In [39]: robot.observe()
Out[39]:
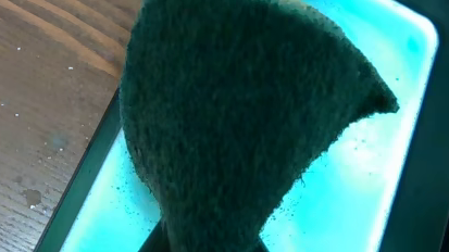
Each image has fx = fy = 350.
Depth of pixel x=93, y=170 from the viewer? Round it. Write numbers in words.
eighteen centimetres

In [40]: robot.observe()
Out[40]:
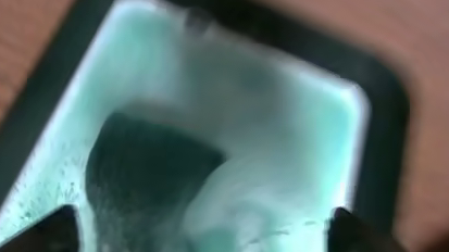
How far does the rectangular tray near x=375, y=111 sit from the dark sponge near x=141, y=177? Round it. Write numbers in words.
fifteen centimetres

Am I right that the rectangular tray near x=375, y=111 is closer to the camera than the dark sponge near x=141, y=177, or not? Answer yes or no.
no

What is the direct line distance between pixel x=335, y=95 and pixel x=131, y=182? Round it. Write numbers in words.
fourteen centimetres

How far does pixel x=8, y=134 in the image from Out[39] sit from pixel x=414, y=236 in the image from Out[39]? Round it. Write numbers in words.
twenty-three centimetres

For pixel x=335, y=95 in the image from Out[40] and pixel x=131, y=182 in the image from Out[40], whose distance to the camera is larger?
pixel x=335, y=95 in the image from Out[40]

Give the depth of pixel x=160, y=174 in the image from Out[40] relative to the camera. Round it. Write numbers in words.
nineteen centimetres

